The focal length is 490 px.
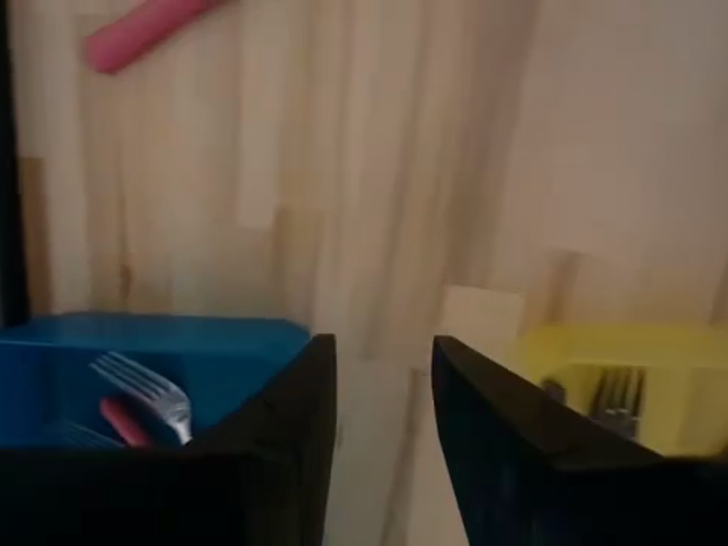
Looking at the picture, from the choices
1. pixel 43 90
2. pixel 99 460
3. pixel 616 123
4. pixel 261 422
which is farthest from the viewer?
pixel 43 90

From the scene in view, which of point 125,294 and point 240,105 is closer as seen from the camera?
point 240,105

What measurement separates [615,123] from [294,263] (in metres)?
0.176

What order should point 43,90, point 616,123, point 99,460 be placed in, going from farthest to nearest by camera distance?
1. point 43,90
2. point 616,123
3. point 99,460

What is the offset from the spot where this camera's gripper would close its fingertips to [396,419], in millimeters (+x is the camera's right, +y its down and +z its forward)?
(11, 65, 177)

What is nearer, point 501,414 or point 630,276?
point 501,414

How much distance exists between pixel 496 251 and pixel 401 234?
0.166 ft

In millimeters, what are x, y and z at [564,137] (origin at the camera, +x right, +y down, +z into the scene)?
(98, -66, 242)

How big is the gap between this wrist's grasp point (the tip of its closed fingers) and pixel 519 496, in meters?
0.045

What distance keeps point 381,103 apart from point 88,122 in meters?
0.163

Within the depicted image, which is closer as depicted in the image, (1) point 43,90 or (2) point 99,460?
(2) point 99,460

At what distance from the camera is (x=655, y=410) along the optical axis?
26.6cm

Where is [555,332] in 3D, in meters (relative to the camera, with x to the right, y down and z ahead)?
(0.102, 0.032, 0.263)

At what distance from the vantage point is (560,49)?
0.233 metres

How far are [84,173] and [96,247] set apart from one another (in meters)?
0.043

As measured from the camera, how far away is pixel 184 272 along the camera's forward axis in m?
0.281

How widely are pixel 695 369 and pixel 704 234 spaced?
7.1cm

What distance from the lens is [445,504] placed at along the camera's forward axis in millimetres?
296

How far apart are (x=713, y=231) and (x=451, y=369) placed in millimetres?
221

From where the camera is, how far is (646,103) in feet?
0.769

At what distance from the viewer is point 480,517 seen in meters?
0.081

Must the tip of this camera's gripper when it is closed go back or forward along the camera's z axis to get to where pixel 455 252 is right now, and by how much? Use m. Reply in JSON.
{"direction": "forward", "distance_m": 0.151}

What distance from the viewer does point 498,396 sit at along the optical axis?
0.253 ft

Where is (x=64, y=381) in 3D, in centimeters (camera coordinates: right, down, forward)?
(-18.9, 6.8, 30.2)

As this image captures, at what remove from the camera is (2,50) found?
26.0 centimetres

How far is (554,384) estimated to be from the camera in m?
0.269

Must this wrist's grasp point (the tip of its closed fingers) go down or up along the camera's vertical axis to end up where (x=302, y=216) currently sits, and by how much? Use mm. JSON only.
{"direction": "up", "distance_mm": 51}
